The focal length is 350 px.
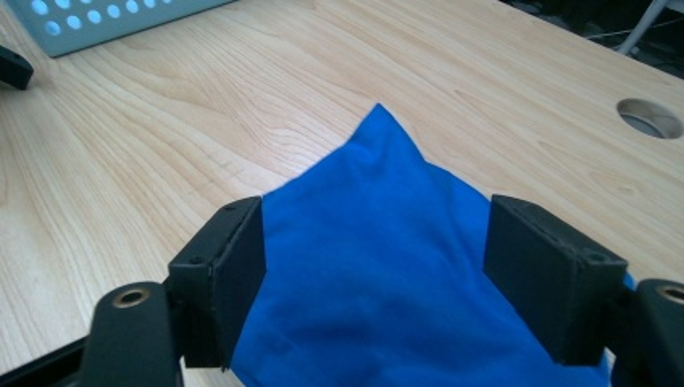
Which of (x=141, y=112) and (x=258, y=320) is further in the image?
(x=141, y=112)

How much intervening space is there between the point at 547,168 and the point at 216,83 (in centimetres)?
24.9

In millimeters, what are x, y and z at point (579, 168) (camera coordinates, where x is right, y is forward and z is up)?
(166, 242, 18)

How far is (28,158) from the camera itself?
8.46 inches

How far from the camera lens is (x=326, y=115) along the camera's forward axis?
10.09 inches

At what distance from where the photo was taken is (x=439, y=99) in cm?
27.7

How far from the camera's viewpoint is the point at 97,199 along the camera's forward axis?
7.89 inches

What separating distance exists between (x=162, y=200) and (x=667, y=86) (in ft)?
1.384

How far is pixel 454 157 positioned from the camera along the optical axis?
24.0cm

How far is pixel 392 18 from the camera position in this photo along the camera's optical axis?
1.145 feet

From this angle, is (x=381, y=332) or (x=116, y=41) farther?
(x=116, y=41)

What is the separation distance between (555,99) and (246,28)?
0.909 ft

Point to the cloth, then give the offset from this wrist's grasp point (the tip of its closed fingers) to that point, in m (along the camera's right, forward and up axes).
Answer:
(379, 266), offset (0.012, 0.072, -0.030)

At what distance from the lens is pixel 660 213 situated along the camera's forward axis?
0.729 ft

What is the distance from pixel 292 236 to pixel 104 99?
7.16 inches

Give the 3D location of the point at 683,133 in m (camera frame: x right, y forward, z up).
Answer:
(0.271, 0.275, 0.049)

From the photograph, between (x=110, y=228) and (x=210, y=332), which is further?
(x=110, y=228)

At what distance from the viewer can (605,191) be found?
230 millimetres
